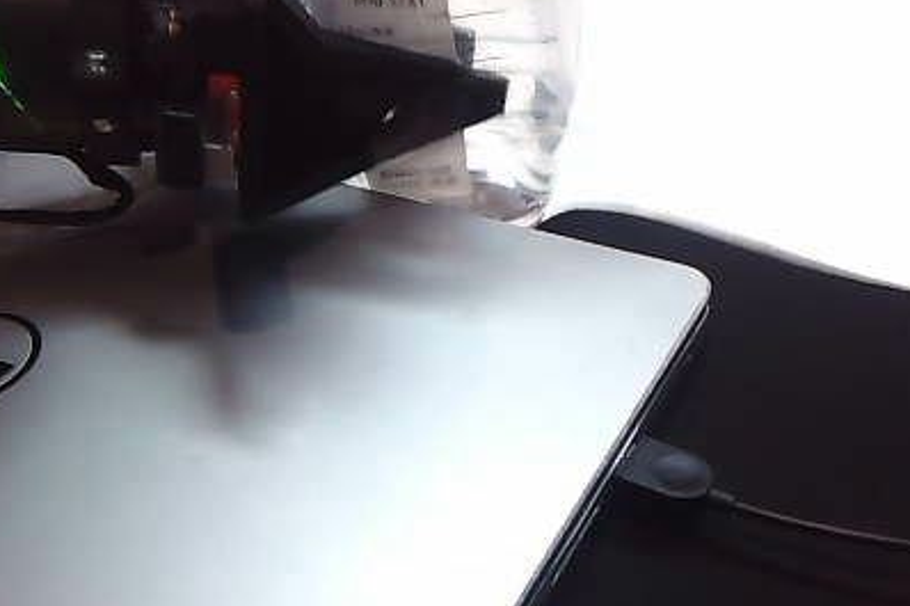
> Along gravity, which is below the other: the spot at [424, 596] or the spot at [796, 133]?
the spot at [796, 133]
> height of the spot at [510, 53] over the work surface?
63 millimetres
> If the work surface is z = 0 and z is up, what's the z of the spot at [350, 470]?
25 millimetres
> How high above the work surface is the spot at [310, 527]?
25 millimetres
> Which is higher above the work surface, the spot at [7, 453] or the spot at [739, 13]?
the spot at [7, 453]
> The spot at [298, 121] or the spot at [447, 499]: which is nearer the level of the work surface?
the spot at [447, 499]
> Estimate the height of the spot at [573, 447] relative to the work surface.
25 millimetres
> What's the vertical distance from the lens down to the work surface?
187 millimetres
